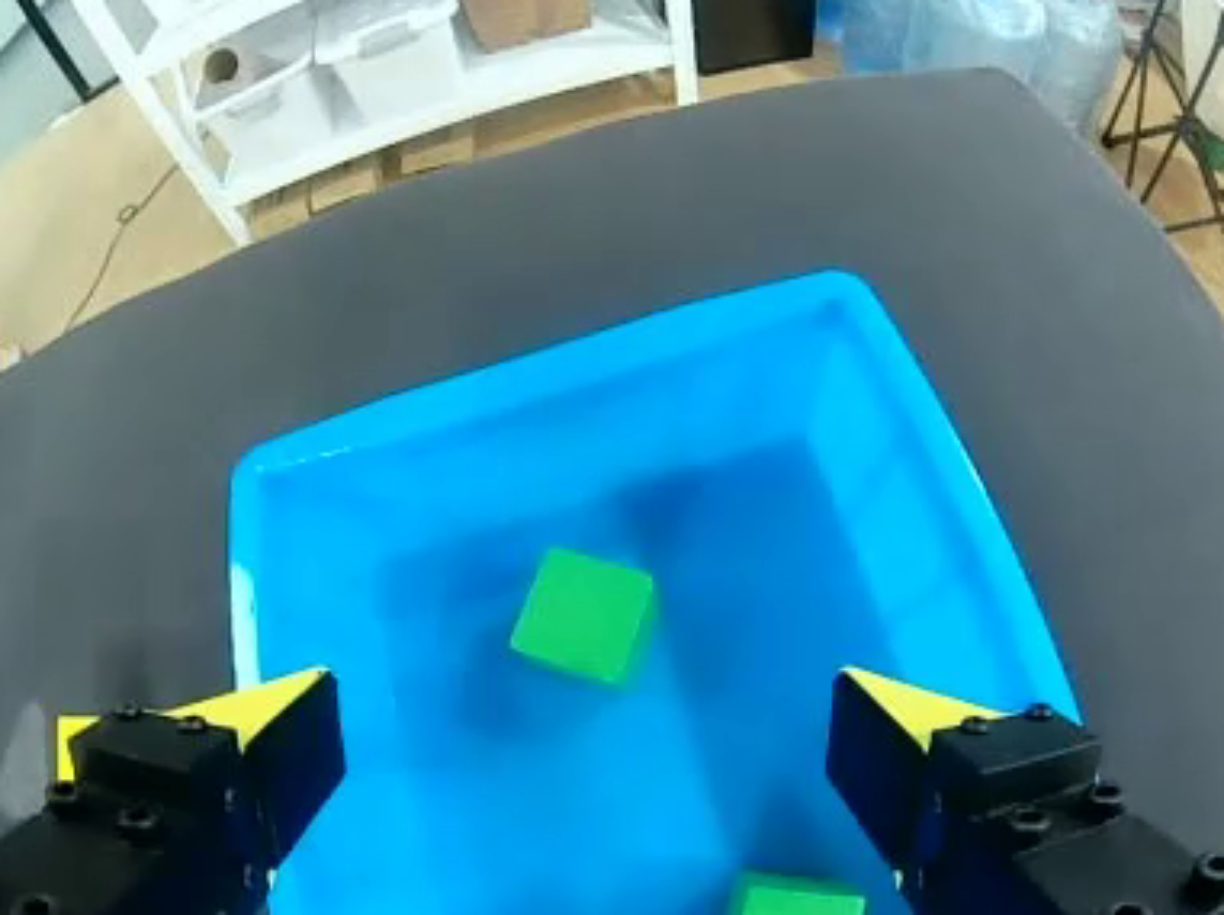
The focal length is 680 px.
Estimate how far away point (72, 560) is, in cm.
23.9
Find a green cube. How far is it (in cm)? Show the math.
Pixel: (583, 624)
Edge pixels: (528, 597), (643, 635)
Span in the image = sqrt((643 - 528)^2 + (635 - 597)^2) = 121 px
Real span ≈ 3.1 cm
Depth = focal length * real span / span in the image = 680 * 3.1 / 121 = 17.4 cm
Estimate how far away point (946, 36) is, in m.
1.039
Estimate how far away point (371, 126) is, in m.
1.274
